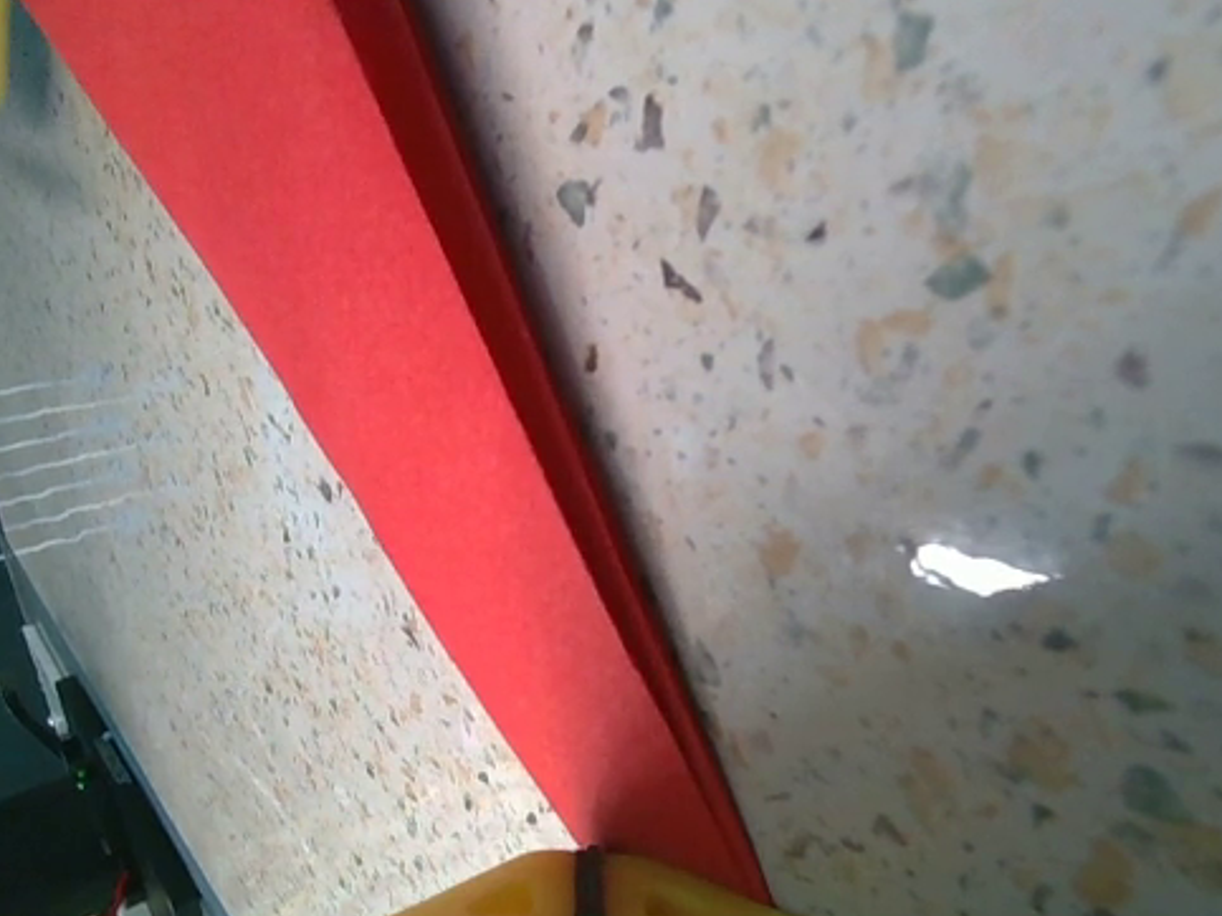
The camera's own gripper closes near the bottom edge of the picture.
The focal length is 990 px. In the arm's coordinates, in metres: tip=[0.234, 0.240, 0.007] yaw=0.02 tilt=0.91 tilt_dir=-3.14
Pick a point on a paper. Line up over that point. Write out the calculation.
Paper: at (403, 352)
Spot straight below the gripper: (634, 883)
Gap right in the image ≈ -0.029 m
Gap up in the image ≈ 0.047 m
Image right, in the arm's axes = (cos(yaw), sin(yaw)) = (cos(0.02), sin(0.02)) = (1.000, 0.020)
Image up, in the arm's axes = (-sin(yaw), cos(yaw)) = (-0.020, 1.000)
Move = gap right · image right + gap up · image up = -0.029 · (1.000, 0.020) + 0.047 · (-0.020, 1.000) = (-0.030, 0.046) m
Target = tip + move = (0.234, 0.240) + (-0.030, 0.046) = (0.204, 0.286) m
Distance to move = √((-0.030)² + 0.046²) = 0.055 m
Lined up before moving (within 0.02 m)? 0.055 ≥ 0.02, so no
